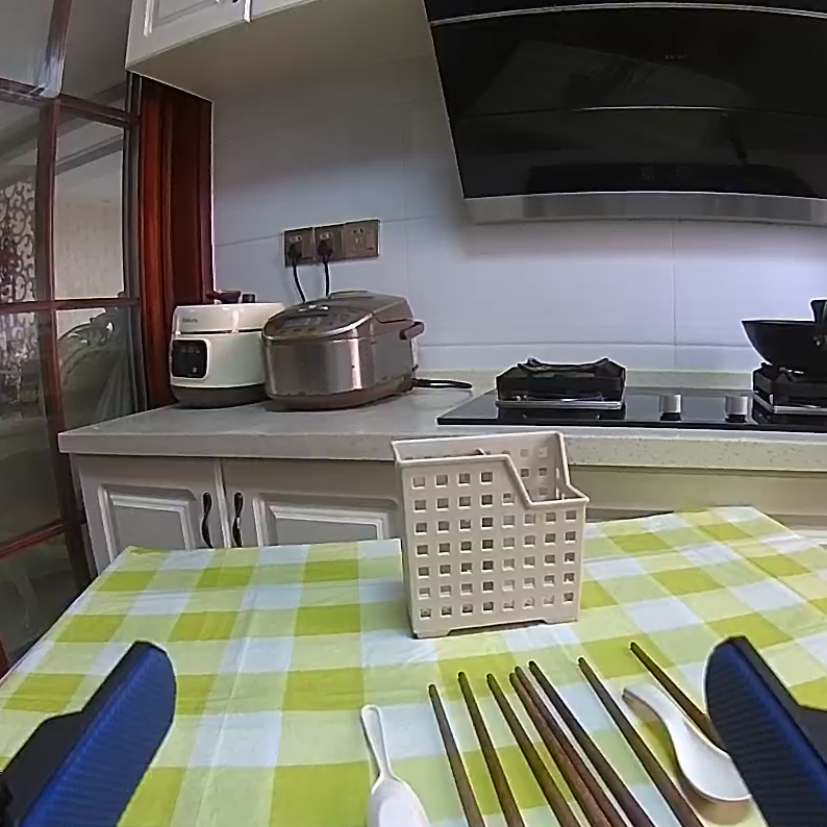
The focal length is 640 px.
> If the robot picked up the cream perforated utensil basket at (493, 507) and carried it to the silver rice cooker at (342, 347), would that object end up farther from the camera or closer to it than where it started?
farther
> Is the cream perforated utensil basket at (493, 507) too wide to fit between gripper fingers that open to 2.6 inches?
yes
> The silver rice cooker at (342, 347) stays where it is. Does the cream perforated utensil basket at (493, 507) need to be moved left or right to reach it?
left
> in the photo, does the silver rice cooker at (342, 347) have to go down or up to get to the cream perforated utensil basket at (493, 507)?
down
